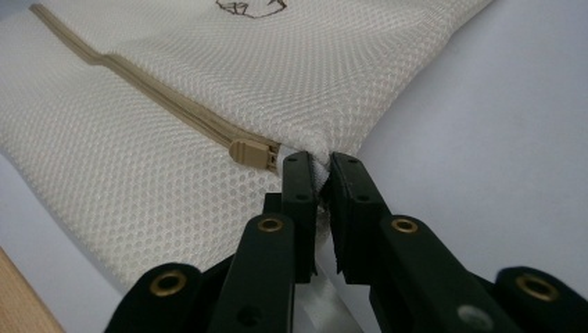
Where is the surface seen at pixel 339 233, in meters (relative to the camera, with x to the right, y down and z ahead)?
(0.012, 0.018, 0.083)

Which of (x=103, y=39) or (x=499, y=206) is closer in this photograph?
(x=499, y=206)

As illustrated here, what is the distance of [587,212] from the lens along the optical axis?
0.399 feet

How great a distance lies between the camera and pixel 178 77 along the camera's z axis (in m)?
0.165

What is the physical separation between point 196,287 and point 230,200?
0.177 feet

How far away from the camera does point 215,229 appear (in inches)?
4.06

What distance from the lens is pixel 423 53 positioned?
0.162 meters

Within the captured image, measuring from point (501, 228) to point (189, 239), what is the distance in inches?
4.75

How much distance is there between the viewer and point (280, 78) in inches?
6.42

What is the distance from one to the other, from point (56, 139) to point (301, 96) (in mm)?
130

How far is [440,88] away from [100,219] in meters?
0.174

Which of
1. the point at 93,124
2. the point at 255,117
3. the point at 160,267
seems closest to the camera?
the point at 160,267

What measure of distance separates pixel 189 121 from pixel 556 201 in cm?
16.6

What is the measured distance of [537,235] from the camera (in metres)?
0.118

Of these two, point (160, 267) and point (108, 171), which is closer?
point (160, 267)

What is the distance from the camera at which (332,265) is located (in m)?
0.102

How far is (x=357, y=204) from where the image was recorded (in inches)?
2.91

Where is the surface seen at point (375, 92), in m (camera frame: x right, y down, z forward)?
(0.037, -0.034, 0.137)

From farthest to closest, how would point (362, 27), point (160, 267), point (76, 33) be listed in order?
1. point (76, 33)
2. point (362, 27)
3. point (160, 267)

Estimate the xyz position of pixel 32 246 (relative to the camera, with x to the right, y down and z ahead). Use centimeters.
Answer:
(-11.7, 3.6, 13.4)

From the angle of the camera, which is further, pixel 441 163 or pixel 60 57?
pixel 60 57

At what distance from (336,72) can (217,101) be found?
2.53 inches

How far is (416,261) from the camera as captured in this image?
5.7 cm
